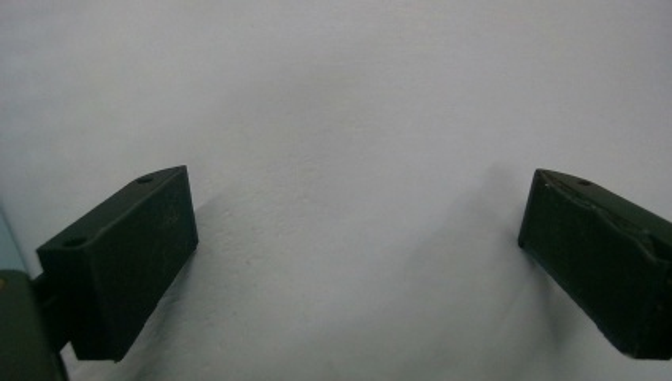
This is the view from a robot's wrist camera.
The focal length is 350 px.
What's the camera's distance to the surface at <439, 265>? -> It's roughly 9.6 cm from the lens.
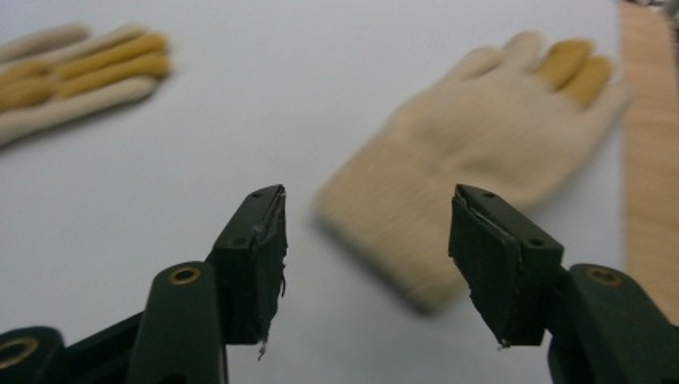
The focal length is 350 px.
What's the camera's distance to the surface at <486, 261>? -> It's roughly 8.0 cm from the lens.
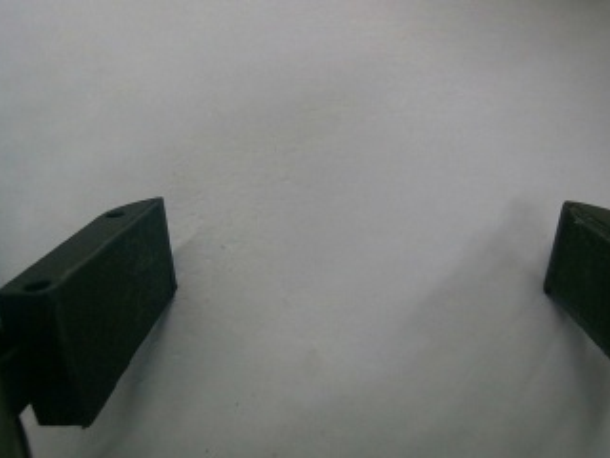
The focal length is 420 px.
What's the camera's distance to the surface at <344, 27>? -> It's roughly 13.6 cm from the lens.
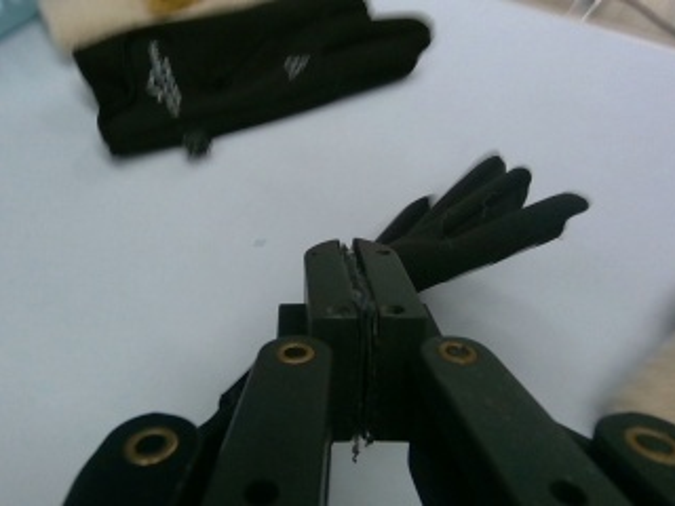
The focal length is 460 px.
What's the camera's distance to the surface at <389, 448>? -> It's roughly 17.7 cm from the lens.
